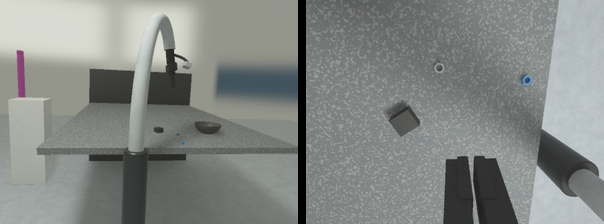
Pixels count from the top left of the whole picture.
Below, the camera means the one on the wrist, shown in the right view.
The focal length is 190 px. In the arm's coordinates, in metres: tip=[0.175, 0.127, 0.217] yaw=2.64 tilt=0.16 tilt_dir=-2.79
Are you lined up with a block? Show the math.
Block: pixel (404, 121)
Spot straight below the gripper: (443, 92)
Gap right in the picture ≈ -0.067 m
Gap up in the picture ≈ -0.041 m
Picture right, in the arm's axes = (cos(yaw), sin(yaw)) = (cos(2.64), sin(2.64)) = (-0.877, 0.481)
Picture up, in the arm's axes = (-sin(yaw), cos(yaw)) = (-0.481, -0.877)
Move = gap right × picture right + gap up × picture up = -0.067 × (-0.877, 0.481) + (-0.041) × (-0.481, -0.877) = (0.078, 0.004) m
Goal = tip + move = (0.175, 0.127) + (0.078, 0.004) = (0.253, 0.131) m
Distance to move = √(0.078² + 0.004²) = 0.078 m
Lined up (within 0.02 m)? 0.078 ≥ 0.02, so no
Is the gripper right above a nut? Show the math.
Nut: pixel (442, 69)
Spot straight below the gripper: (443, 92)
Gap right in the picture ≈ -0.001 m
Gap up in the picture ≈ 0.042 m
Picture right, in the arm's axes = (cos(yaw), sin(yaw)) = (cos(2.64), sin(2.64)) = (-0.877, 0.481)
Picture up, in the arm's axes = (-sin(yaw), cos(yaw)) = (-0.481, -0.877)
Move = gap right × picture right + gap up × picture up = -0.001 × (-0.877, 0.481) + 0.042 × (-0.481, -0.877) = (-0.019, -0.037) m
Goal = tip + move = (0.175, 0.127) + (-0.019, -0.037) = (0.156, 0.090) m
Distance to move = √((-0.019)² + (-0.037)²) = 0.042 m
Lined up (within 0.02 m)? 0.042 ≥ 0.02, so no
